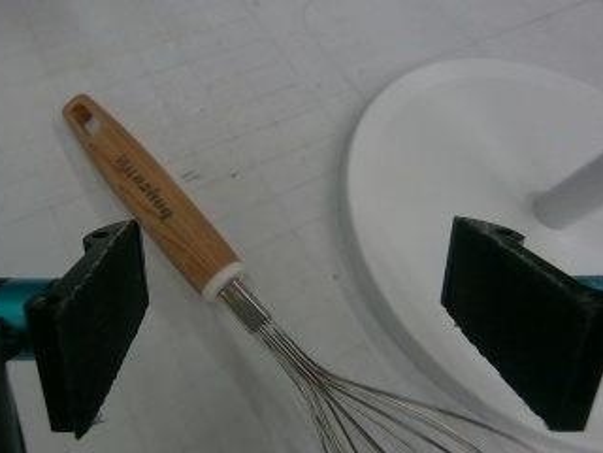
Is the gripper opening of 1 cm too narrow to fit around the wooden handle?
Yes.

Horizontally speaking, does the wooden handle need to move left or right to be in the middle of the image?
Right.

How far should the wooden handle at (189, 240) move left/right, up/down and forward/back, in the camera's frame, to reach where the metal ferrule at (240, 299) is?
Right by 2.0 cm, down by 2.2 cm and back by 0.3 cm.

